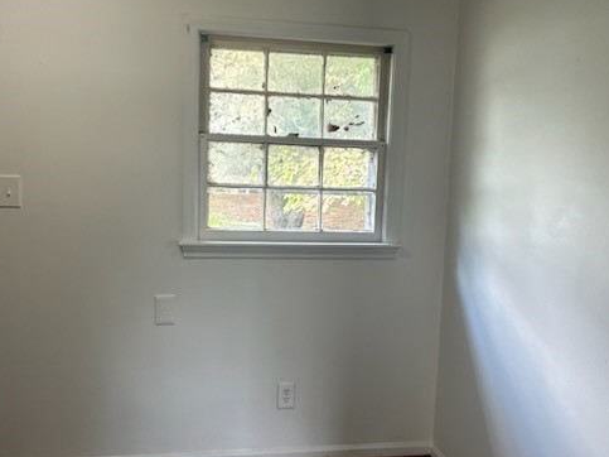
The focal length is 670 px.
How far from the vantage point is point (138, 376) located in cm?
298

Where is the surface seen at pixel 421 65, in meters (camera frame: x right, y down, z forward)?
(0.53, -0.73, 3.01)

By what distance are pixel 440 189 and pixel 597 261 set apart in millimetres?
1213

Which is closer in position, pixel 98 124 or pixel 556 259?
pixel 556 259

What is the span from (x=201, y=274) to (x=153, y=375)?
49 cm

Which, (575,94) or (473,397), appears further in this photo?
(473,397)

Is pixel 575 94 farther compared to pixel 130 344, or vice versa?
pixel 130 344

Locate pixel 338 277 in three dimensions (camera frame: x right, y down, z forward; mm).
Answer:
(158, 223, 3074)

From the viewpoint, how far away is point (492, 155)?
8.72ft

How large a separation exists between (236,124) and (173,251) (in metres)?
0.62

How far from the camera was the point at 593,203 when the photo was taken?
1.97 metres

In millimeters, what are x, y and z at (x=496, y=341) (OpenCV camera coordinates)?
(751, 442, 2592)

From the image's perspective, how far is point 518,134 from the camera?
2.44 metres

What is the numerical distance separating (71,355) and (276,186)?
1138mm

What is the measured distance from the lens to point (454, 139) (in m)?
3.03

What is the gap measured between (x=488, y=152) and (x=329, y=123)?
736 millimetres

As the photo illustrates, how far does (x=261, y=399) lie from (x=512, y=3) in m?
1.99

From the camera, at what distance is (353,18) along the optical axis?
9.66 ft

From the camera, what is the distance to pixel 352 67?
120 inches

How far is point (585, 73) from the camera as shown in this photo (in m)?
2.04

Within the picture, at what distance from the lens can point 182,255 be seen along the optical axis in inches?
116
